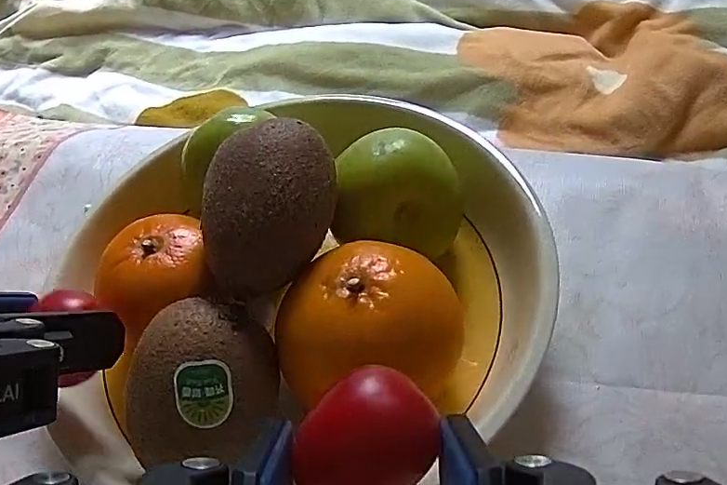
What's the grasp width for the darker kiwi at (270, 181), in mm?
approximately 45 millimeters
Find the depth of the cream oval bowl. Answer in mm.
approximately 261 millimeters
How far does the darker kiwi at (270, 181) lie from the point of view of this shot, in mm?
approximately 223 millimeters
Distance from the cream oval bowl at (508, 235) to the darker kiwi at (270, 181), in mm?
approximately 95 millimeters
